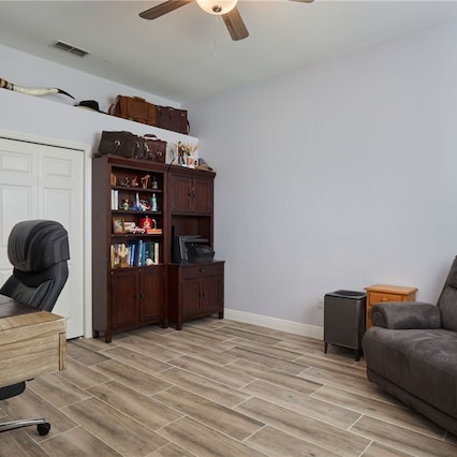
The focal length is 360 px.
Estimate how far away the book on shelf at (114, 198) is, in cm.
398.7
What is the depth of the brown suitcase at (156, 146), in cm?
427.7
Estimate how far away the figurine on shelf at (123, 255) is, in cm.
400.4
